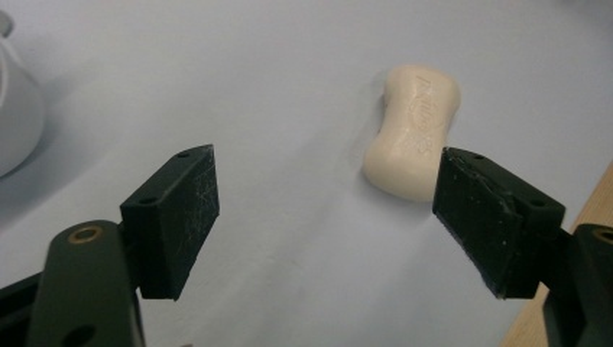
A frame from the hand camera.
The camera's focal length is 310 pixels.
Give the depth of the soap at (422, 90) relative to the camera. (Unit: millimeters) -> About 190 millimeters from the camera.
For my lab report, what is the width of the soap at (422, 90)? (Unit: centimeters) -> 4 centimeters, roughly.
